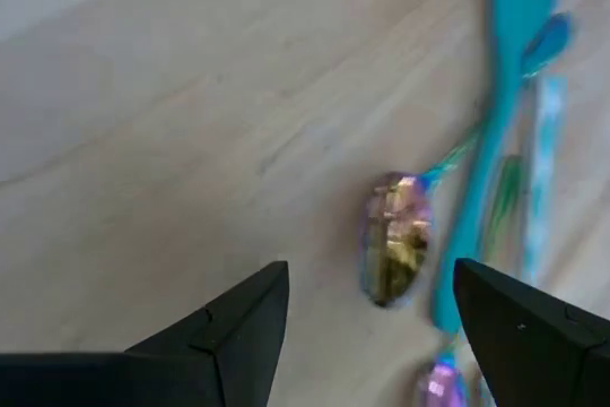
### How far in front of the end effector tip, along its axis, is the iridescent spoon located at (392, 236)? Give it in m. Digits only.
0.007

